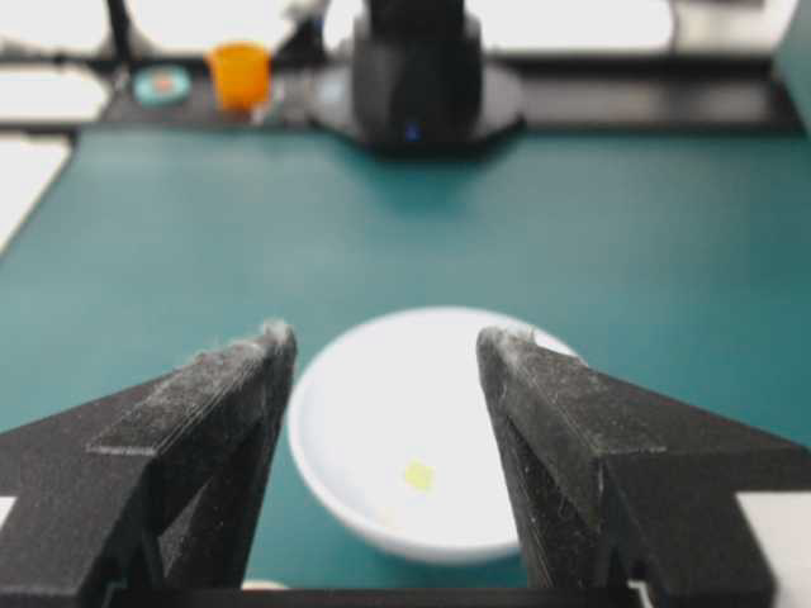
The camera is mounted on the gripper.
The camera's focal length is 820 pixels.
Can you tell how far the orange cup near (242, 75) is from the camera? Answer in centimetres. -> 78.4 centimetres
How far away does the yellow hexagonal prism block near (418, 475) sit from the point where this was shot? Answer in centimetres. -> 42.3 centimetres
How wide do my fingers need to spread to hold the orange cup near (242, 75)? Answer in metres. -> 0.056 metres
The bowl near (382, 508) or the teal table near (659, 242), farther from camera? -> the teal table
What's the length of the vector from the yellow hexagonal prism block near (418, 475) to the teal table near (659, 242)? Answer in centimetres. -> 30.8 centimetres
